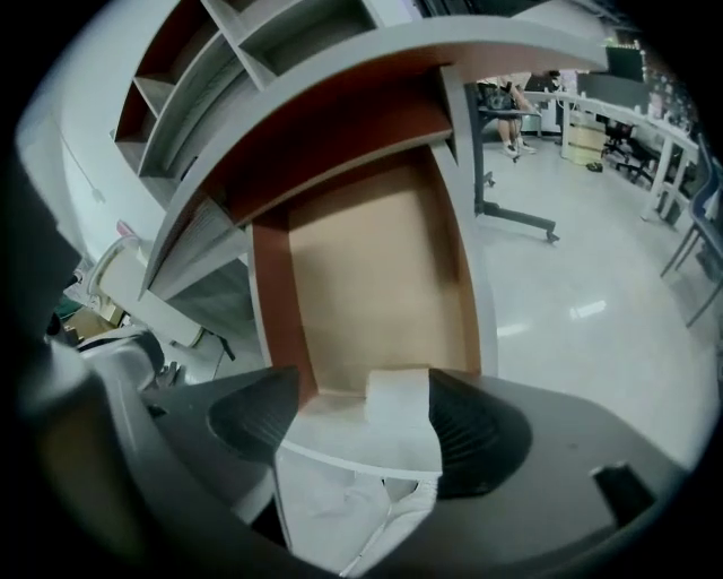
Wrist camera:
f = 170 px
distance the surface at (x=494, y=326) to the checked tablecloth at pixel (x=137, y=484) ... No checked tablecloth visible
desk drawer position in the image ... (x=374, y=271)
